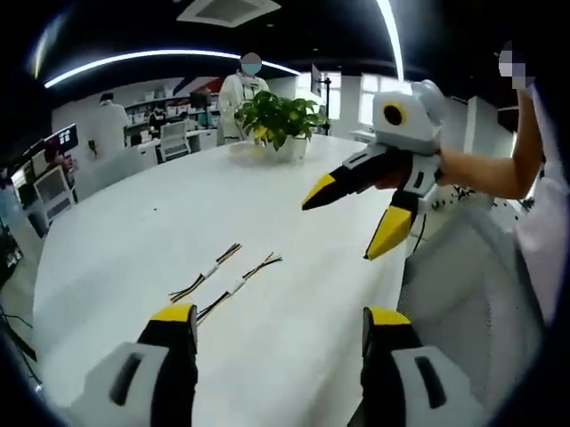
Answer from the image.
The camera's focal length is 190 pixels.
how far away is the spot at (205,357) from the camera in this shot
6.4in
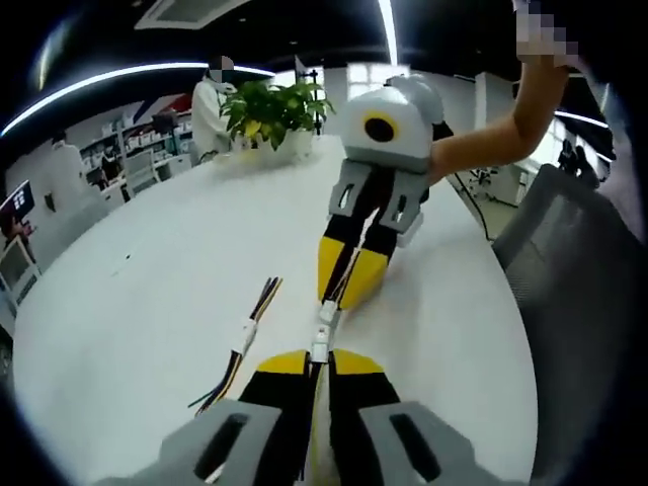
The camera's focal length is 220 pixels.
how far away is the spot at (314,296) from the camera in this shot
8.2in
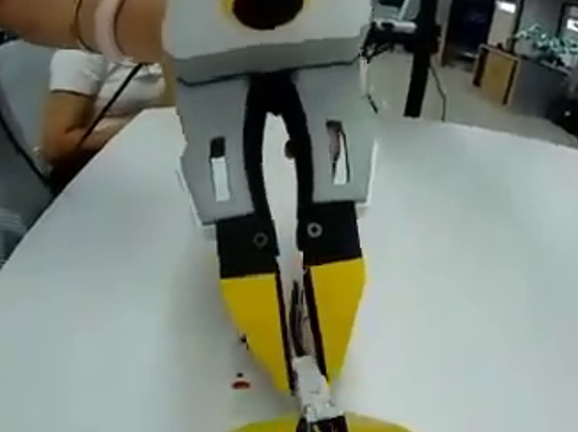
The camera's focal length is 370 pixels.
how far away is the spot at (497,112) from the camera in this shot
144.0in
